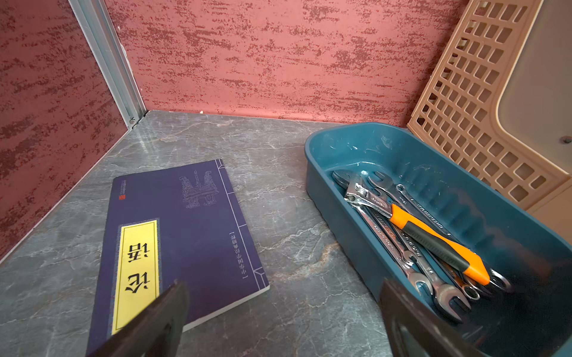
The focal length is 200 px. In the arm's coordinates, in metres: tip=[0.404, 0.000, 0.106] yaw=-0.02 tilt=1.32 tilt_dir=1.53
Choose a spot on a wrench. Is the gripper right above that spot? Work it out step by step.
Wrench: at (418, 280)
Going straight down, the gripper lands at: (274, 342)
Error right in the image ≈ 0.140 m
Error up in the image ≈ 0.047 m
Image right, in the arm's axes = (cos(yaw), sin(yaw)) = (cos(-0.02), sin(-0.02)) = (1.000, -0.020)
Image up, in the arm's axes = (-sin(yaw), cos(yaw)) = (0.020, 1.000)
Move = error right · image right + error up · image up = 0.140 · (1.000, -0.020) + 0.047 · (0.020, 1.000) = (0.141, 0.044) m
Target = tip + move = (0.404, 0.000) + (0.141, 0.044) = (0.545, 0.044) m
Distance to move = √(0.141² + 0.044²) = 0.148 m
Lined up (within 0.02 m)? 0.148 ≥ 0.02, so no
